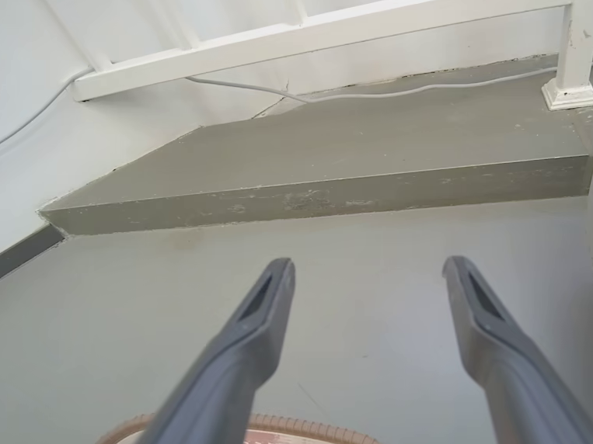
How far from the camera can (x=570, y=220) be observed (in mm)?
472

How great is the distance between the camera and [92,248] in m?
0.840

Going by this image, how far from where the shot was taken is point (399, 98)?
712 millimetres

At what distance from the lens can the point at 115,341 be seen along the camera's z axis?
2.061 feet

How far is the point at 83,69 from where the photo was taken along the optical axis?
768mm

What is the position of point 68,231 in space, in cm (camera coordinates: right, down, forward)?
(-48.5, 2.3, 89.0)

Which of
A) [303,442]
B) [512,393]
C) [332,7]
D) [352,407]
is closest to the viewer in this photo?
[512,393]

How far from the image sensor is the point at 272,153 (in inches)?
28.36

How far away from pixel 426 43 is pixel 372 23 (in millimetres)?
262

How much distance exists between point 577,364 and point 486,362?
15.53 inches

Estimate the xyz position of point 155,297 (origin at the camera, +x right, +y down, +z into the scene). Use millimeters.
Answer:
(-230, 127, 665)

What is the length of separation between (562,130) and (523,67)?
22.1cm

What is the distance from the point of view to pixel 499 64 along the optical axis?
69.3cm

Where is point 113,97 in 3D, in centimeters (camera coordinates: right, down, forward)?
(-35.4, -24.4, 81.4)

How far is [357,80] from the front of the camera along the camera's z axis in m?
0.834

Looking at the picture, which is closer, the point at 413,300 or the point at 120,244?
the point at 413,300

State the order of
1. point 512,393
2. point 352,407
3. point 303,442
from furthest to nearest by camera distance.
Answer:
point 352,407, point 303,442, point 512,393

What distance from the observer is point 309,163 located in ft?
2.142

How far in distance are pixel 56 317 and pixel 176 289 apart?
0.779 ft

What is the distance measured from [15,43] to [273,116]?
449 millimetres

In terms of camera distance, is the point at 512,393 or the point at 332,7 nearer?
the point at 512,393

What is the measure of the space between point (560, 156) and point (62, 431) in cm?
76.8

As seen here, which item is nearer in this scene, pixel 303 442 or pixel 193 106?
pixel 303 442
